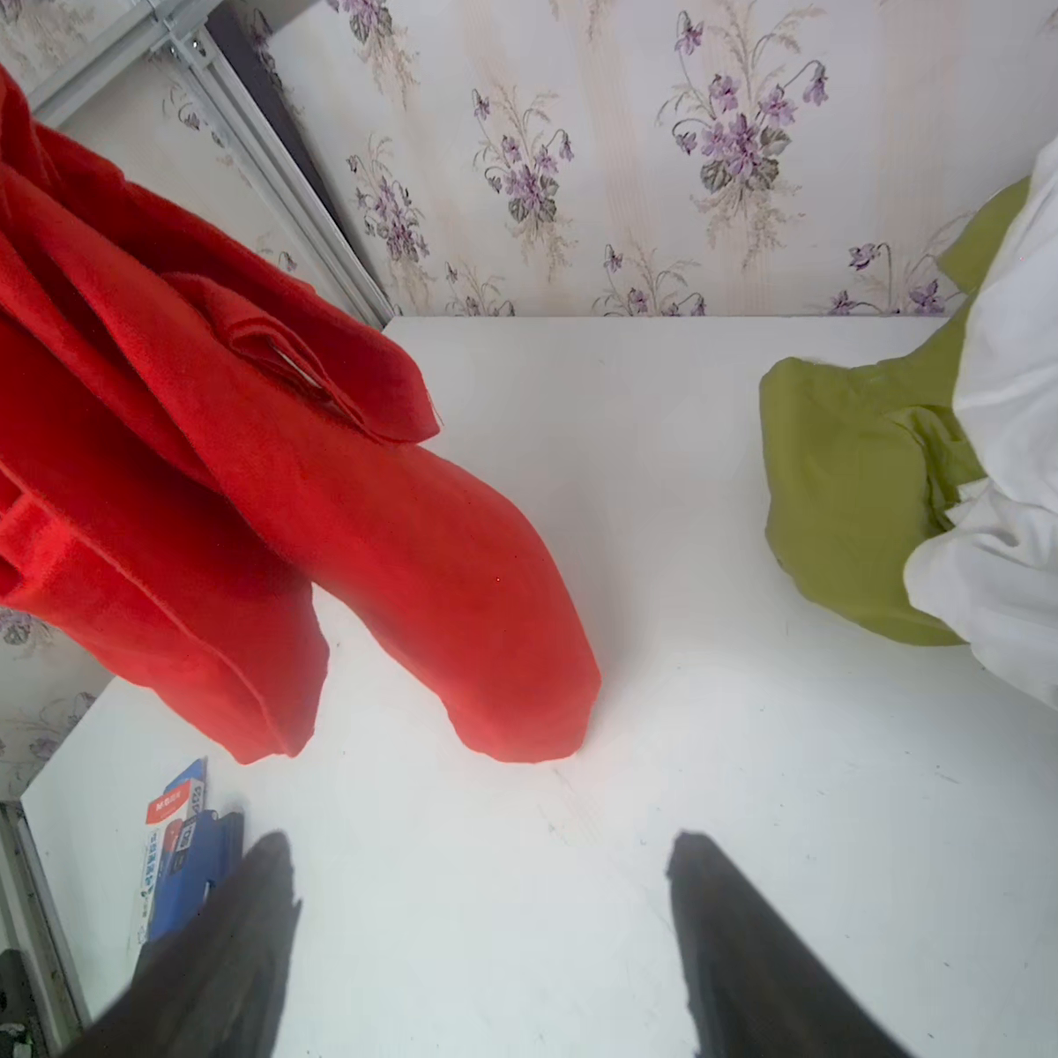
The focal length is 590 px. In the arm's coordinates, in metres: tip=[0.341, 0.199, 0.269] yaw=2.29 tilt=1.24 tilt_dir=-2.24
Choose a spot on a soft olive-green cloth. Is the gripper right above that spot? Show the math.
Soft olive-green cloth: at (866, 446)
Going straight down, the gripper lands at: (744, 1006)
Offset right in the image ~ 0.147 m
Offset up in the image ~ 0.238 m
Image right, in the arm's axes = (cos(yaw), sin(yaw)) = (cos(2.29), sin(2.29)) = (-0.659, 0.752)
Image up, in the arm's axes = (-sin(yaw), cos(yaw)) = (-0.752, -0.659)
Move = offset right * image right + offset up * image up = 0.147 * (-0.659, 0.752) + 0.238 * (-0.752, -0.659) = (-0.276, -0.046) m
Goal = tip + move = (0.341, 0.199) + (-0.276, -0.046) = (0.065, 0.153) m
Length of the move = sqrt((-0.276)**2 + (-0.046)**2) = 0.280 m
Lined up (within 0.02 m)? 0.280 >= 0.02, so no
